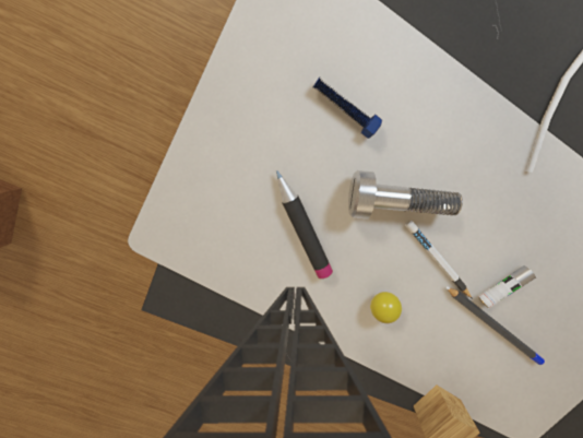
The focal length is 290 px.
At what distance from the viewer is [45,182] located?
3.275 feet

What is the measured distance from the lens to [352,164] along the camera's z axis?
24.1cm

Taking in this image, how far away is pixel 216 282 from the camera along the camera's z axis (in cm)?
28.1

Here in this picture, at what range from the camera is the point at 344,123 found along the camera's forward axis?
232mm

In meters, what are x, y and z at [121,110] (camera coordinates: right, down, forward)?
(-0.505, -0.324, 0.917)

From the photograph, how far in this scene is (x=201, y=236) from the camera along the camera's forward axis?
0.27m

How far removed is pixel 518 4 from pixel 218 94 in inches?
9.07

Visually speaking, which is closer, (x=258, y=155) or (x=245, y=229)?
(x=258, y=155)

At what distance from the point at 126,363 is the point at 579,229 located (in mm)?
1438

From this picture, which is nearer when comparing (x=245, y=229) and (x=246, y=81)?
(x=246, y=81)

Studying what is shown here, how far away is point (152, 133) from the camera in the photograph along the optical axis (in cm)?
93.2

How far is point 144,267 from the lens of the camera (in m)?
1.07

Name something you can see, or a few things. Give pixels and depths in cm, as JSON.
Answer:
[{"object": "ball", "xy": [385, 307], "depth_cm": 25.1}, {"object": "pencil", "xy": [437, 257], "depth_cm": 25.5}, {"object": "bolt", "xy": [397, 198], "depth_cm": 21.9}, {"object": "marker", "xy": [304, 229], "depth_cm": 24.4}, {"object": "cube", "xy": [445, 419], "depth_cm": 27.4}, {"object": "battery", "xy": [507, 286], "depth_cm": 25.4}]

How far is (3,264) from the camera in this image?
1096 mm

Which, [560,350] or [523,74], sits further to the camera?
[560,350]

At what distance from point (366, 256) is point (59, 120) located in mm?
1070

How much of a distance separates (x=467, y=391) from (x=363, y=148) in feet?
0.96

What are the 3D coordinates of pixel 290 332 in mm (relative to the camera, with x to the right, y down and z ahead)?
(0, 115, 295)
